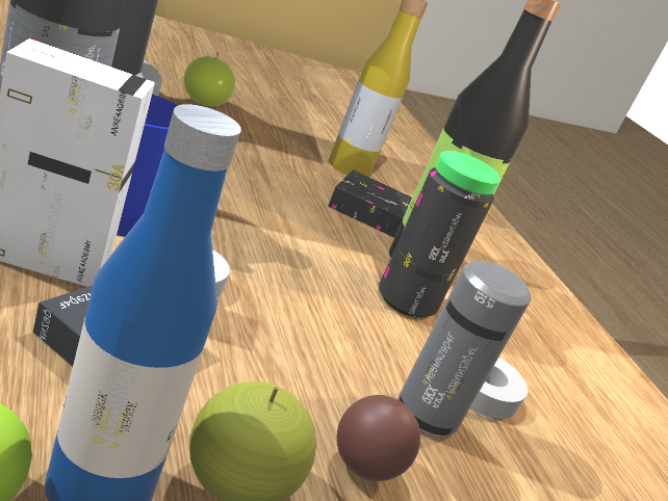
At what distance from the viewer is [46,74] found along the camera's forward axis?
51.3cm

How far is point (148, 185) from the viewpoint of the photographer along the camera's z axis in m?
0.65

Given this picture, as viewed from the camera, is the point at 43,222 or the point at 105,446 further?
the point at 43,222

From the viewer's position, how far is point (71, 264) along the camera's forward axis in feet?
1.91

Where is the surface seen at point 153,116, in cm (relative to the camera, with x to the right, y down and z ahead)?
(-16.4, -12.1, 69.3)

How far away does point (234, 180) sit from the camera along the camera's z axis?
0.85 metres

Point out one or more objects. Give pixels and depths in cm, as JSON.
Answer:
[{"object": "bottle", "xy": [144, 334], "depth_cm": 35.0}]

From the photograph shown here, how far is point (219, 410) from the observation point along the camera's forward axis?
435mm

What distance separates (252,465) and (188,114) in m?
0.20

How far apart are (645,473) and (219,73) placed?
684mm

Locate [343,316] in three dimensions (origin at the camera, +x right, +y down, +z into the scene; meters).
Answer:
(0.009, 0.060, 0.684)

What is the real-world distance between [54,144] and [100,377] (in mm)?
233

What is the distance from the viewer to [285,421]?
43.3 cm

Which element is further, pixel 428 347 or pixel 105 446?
pixel 428 347

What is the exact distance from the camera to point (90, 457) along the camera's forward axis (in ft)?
1.27

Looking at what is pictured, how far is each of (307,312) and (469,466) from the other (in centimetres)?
19.5

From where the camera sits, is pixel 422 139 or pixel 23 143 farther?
pixel 422 139

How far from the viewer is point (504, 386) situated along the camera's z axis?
655 mm
